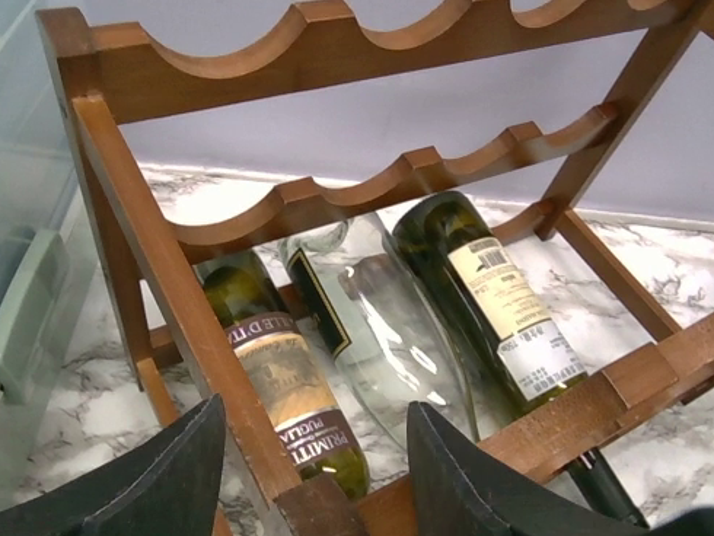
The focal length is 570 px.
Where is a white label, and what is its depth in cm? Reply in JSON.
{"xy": [538, 356], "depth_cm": 40.7}
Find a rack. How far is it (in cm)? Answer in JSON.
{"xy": [114, 73], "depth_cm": 22.1}
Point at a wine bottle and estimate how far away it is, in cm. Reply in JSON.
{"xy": [500, 321], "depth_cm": 41.8}
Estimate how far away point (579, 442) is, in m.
0.176
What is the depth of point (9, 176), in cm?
29.9
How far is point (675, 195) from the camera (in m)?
0.624
